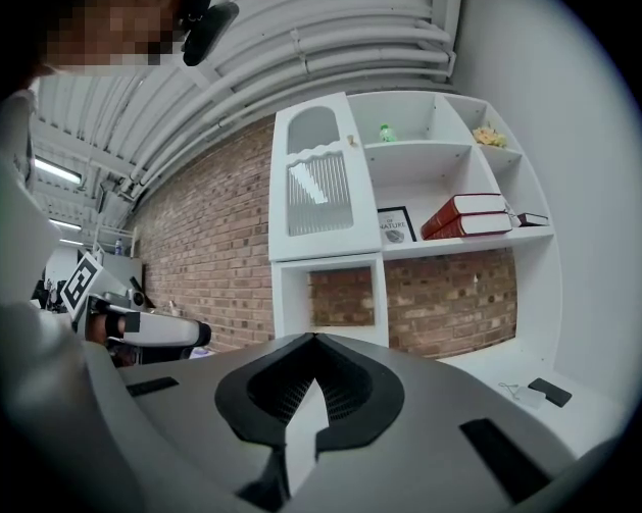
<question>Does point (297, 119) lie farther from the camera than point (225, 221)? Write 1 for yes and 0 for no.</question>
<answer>0</answer>
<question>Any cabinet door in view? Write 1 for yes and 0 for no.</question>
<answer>1</answer>
